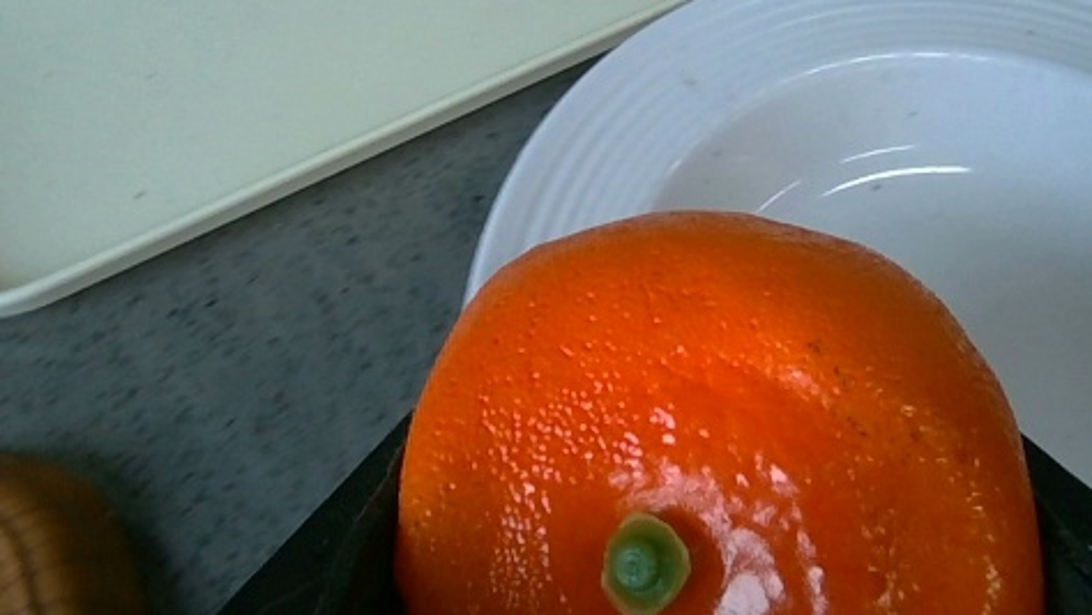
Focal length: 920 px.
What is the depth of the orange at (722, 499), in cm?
7.7
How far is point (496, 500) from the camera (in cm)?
7.5
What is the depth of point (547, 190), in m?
0.192
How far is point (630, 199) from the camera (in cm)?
19.5
